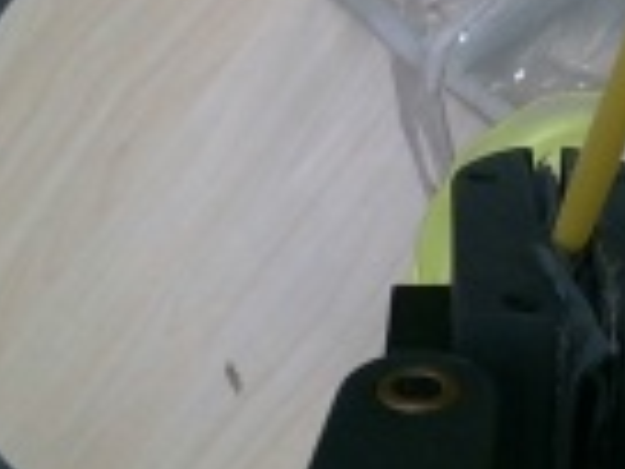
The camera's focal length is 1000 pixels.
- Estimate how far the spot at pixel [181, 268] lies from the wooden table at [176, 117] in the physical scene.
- 7.4 cm.
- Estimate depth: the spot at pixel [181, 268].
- 49.5 cm.
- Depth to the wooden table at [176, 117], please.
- 49.8 cm.
